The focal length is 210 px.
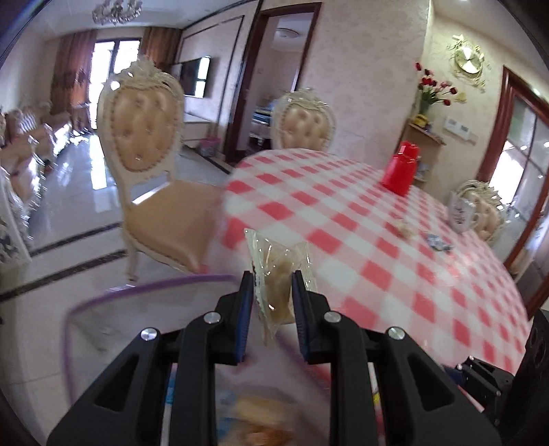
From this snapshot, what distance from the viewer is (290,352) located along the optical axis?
205mm

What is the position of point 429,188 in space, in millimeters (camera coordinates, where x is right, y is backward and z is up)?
(1319, -1420, 316)

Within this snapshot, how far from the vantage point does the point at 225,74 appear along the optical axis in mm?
2308

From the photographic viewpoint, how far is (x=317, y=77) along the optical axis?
150.3 cm

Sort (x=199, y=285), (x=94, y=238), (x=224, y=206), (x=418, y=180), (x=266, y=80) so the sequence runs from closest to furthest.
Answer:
(x=199, y=285), (x=224, y=206), (x=94, y=238), (x=418, y=180), (x=266, y=80)

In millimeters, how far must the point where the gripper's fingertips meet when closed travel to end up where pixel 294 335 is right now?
116

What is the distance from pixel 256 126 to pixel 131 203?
3.041m

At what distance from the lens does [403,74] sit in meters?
1.023

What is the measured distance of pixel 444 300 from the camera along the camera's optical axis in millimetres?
299

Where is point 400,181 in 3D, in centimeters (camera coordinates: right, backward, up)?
(53.8, -76.7, 18.8)

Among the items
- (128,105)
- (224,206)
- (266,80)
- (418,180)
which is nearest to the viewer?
(224,206)

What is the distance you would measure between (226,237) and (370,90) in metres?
1.619

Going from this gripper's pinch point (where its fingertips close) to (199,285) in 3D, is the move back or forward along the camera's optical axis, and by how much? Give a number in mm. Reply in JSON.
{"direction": "forward", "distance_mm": 131}

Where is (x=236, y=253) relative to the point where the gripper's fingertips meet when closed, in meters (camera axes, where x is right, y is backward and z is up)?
(-0.052, -0.163, -0.004)

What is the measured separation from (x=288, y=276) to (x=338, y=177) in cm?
65.8

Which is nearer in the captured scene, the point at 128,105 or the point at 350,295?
the point at 350,295

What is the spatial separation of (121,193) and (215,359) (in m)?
0.899

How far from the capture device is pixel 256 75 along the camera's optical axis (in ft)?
7.290

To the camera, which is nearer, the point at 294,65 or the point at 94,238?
the point at 94,238

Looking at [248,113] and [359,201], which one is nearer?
[359,201]

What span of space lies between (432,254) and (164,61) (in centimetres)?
551.9

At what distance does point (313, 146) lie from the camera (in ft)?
4.661

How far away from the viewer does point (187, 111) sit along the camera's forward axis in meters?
3.194

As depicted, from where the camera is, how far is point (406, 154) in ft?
2.401

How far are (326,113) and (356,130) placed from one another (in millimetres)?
278

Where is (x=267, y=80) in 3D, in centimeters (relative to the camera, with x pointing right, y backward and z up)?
(-8.8, -261.0, 215.8)

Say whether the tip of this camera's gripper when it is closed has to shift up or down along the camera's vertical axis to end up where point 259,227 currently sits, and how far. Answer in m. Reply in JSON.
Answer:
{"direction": "up", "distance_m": 0.032}
